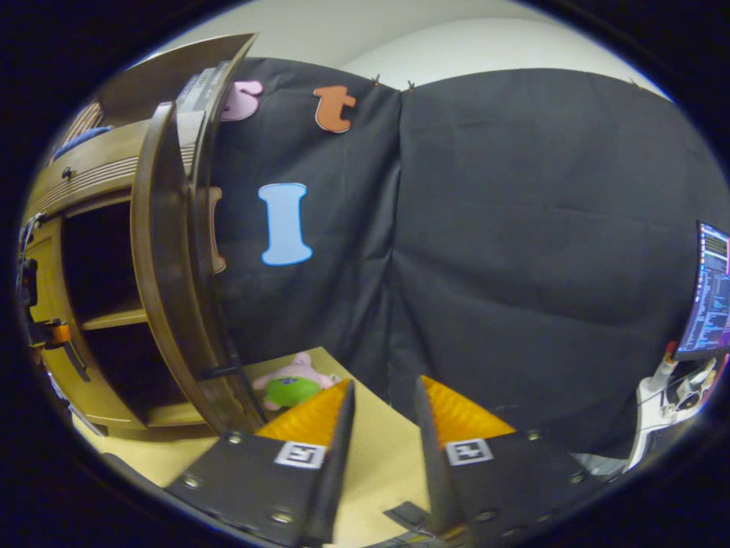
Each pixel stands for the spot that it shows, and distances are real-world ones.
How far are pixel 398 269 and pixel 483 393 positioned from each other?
1.977 feet

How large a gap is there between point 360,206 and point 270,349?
63.1cm

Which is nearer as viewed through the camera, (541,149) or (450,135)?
(541,149)

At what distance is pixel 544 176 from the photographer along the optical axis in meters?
0.474

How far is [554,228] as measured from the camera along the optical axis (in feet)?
1.539

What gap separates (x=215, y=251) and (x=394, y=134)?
0.886 metres

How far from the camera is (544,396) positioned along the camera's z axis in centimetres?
49.2

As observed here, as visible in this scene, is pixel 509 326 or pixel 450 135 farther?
pixel 450 135

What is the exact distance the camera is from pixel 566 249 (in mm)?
447

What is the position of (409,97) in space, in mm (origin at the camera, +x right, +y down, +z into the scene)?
(189, -972, 865)

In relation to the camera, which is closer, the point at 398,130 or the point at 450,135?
the point at 450,135

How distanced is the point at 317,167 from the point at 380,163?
10.82 inches

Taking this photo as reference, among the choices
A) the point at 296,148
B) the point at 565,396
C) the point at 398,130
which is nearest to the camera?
the point at 565,396

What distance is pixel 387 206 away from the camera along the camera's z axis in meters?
0.916

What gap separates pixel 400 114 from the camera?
3.013 feet

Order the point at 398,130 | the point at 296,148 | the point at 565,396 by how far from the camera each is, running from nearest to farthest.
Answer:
the point at 565,396 < the point at 296,148 < the point at 398,130

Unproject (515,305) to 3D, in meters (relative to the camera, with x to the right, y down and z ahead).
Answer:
(0.405, 0.095, 0.560)

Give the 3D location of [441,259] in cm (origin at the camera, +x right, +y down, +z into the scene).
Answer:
(24.5, -5.5, 75.4)

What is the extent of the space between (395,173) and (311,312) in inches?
27.42

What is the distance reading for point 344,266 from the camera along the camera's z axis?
839 millimetres

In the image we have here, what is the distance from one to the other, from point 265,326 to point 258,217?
371 millimetres

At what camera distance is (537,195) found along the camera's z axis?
0.499 metres

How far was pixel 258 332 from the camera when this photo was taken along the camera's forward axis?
0.674 metres
